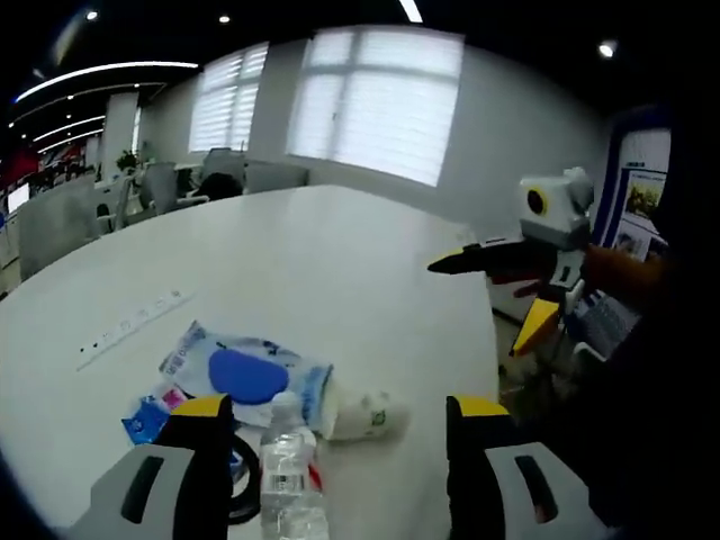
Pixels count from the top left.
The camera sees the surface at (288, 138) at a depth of 7.6 ft.
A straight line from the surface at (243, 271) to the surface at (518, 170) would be 7.1 ft long.
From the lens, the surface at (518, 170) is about 4.9 ft away.
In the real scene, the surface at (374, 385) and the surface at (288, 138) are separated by 9.3 ft, point to point.
